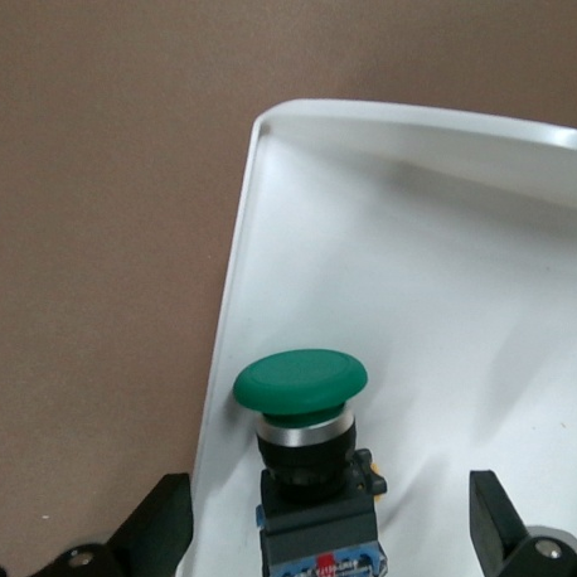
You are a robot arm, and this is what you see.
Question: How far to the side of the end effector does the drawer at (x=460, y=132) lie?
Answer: It's 0.03m to the right.

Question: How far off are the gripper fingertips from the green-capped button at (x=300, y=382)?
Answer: The fingertips are 0.04m from the green-capped button at (x=300, y=382).

